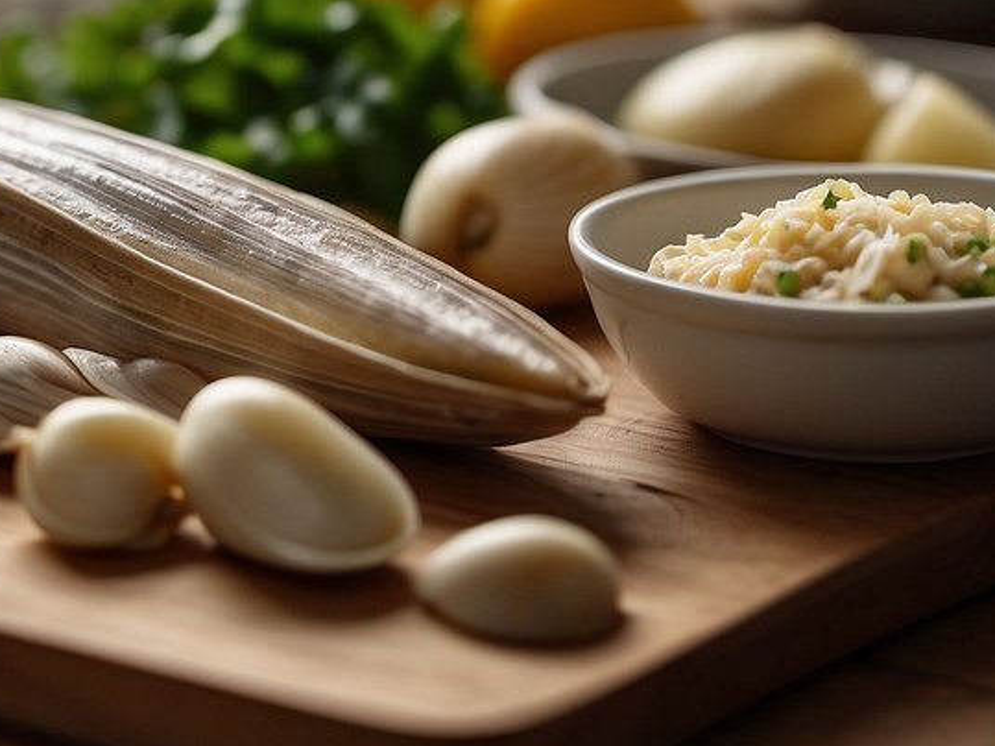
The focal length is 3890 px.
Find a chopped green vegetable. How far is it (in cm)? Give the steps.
Position in the image: (264, 74)
Endpoints: (0, 43), (503, 106)
Size in the image = √((503 - 0)² + (106 - 43)²) = 507 px
Real size ≈ 11.4 cm
Depth = focal length · real size / size in the image = 3890 · 11.4 / 507 = 87.5 cm
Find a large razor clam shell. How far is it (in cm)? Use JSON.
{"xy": [83, 235], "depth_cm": 75.8}
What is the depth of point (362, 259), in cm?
73.4
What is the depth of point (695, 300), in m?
0.711
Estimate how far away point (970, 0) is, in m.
1.154
